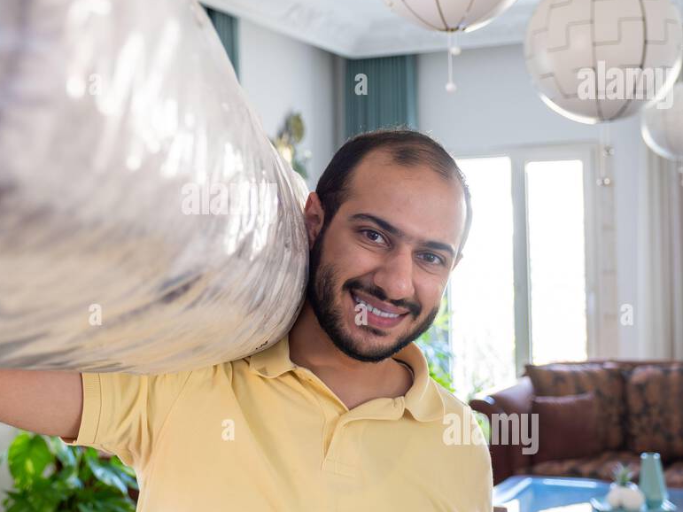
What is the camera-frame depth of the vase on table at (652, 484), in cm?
423.0
